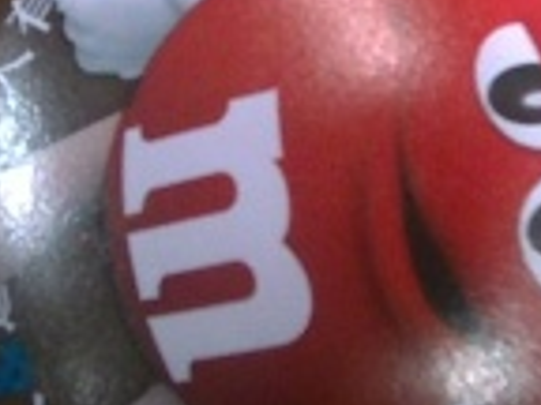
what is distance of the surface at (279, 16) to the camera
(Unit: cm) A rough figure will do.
From where the picture was taken, the surface at (279, 16) is about 4 centimeters away.
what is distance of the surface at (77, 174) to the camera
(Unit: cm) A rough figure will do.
From where the picture was taken, the surface at (77, 174) is about 4 centimeters away.
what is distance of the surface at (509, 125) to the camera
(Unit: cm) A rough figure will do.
From where the picture was taken, the surface at (509, 125) is about 4 centimeters away.
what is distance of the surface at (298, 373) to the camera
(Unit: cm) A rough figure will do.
From where the picture was taken, the surface at (298, 373) is about 4 centimeters away.
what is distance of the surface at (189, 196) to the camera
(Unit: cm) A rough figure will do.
From where the picture was taken, the surface at (189, 196) is about 4 centimeters away.
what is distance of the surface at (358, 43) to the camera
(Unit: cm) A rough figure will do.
From where the picture was taken, the surface at (358, 43) is about 4 centimeters away.
